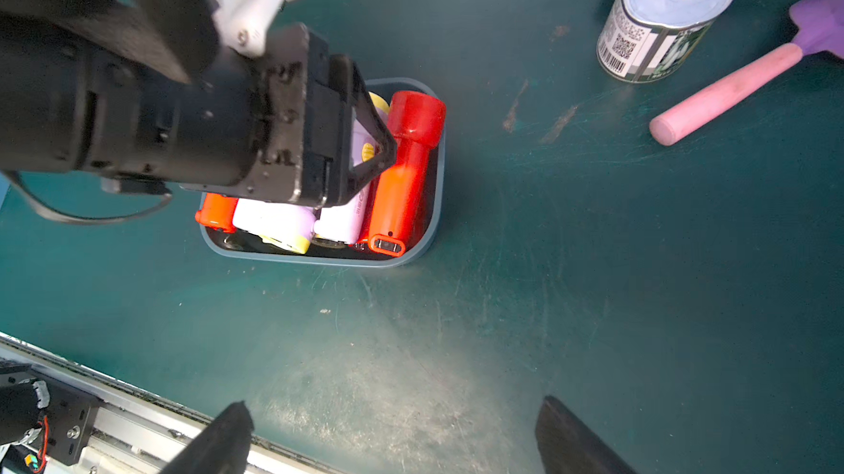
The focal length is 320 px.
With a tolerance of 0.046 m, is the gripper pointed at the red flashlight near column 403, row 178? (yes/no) yes
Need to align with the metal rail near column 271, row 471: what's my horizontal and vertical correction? 0.110 m to the left, then 0.240 m down
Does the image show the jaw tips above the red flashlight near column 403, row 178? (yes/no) no
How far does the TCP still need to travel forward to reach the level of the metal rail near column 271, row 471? approx. 0.126 m
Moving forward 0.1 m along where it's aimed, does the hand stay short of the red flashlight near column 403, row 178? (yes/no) yes
